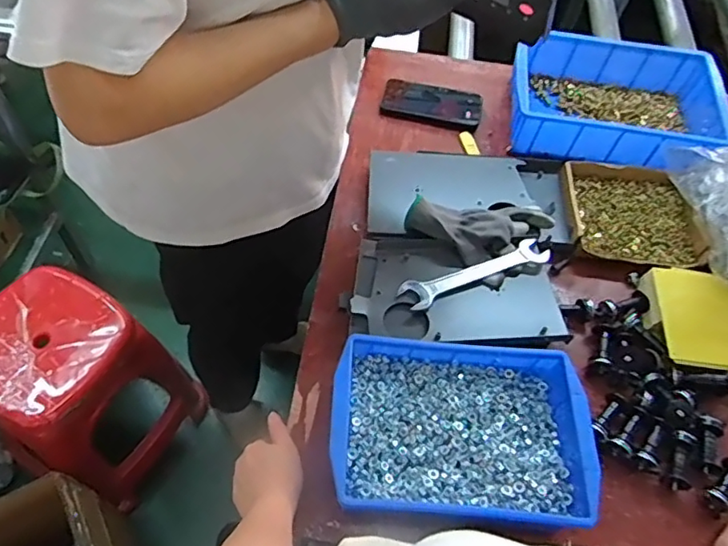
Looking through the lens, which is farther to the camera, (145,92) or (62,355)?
(62,355)

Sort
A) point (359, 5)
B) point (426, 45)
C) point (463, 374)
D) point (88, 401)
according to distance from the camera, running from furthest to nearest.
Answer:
point (426, 45)
point (88, 401)
point (463, 374)
point (359, 5)

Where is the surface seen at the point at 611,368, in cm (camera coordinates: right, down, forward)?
(28.5, 11.1, 68.1)

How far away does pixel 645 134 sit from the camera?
830 millimetres

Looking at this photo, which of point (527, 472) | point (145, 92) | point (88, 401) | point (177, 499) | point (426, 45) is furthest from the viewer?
point (177, 499)

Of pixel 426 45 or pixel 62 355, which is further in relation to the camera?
pixel 426 45

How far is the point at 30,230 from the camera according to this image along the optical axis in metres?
1.374

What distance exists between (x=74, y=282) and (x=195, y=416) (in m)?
0.473

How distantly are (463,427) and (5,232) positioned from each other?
1.216m

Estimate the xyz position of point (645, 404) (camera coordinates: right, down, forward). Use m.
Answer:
(0.318, 0.150, 0.671)

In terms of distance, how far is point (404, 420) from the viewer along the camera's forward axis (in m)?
0.600

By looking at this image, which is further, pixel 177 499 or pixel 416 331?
pixel 177 499

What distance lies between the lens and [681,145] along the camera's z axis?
83.4 centimetres

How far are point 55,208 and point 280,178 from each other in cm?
98.3

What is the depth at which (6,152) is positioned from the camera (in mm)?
1213

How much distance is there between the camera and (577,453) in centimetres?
58.6

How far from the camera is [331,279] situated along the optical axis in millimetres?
734

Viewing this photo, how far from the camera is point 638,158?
2.822ft

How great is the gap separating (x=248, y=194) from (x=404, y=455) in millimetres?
364

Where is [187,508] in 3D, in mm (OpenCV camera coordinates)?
(-443, 592, 1392)

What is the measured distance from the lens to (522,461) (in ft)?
1.920

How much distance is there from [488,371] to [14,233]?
1221 mm

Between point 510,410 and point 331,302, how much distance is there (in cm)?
24.4
